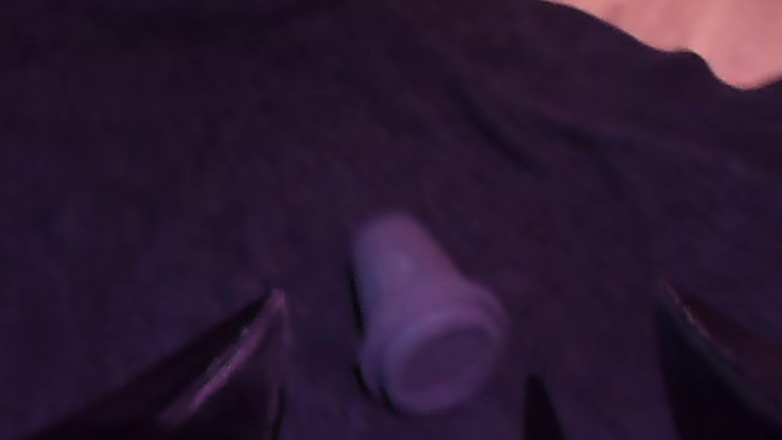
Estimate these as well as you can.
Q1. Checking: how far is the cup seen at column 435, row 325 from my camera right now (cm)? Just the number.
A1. 17.8

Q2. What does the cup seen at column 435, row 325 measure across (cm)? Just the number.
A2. 4.2

